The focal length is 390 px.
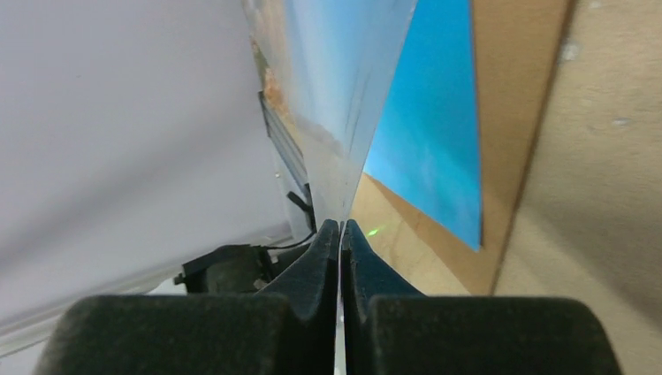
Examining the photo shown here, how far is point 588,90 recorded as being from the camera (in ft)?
0.307

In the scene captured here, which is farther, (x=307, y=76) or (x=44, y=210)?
(x=44, y=210)

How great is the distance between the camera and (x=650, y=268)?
0.309 ft

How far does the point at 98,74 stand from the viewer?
1.542ft

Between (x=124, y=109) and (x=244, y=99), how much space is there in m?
0.157

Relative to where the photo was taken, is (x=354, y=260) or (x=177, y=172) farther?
(x=177, y=172)

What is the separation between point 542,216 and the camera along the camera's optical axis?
124 mm

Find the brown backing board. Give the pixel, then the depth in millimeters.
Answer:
(510,75), 115 millimeters

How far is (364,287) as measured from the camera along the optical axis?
0.263ft

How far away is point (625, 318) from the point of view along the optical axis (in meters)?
0.107

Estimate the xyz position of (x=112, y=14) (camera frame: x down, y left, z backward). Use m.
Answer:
(-0.196, 0.247, -0.440)

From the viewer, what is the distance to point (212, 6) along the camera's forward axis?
47.6 cm

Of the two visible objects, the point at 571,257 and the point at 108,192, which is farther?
the point at 108,192

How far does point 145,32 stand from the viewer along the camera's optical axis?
0.463 meters

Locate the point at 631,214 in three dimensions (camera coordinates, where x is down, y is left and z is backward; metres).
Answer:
(0.007, -0.077, -0.094)

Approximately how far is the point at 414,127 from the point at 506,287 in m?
0.081

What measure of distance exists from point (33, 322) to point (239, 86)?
0.508m

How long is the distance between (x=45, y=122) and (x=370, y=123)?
1.491 ft
